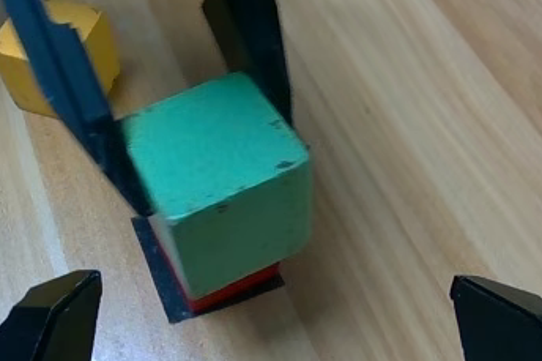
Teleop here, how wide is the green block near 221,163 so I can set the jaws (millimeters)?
The real width of the green block near 221,163 is roughly 43 mm.
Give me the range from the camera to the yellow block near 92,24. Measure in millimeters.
The camera is separated from the yellow block near 92,24 by 279 mm.
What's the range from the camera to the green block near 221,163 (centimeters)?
Relative to the camera, the green block near 221,163 sits at a depth of 16.3 cm.
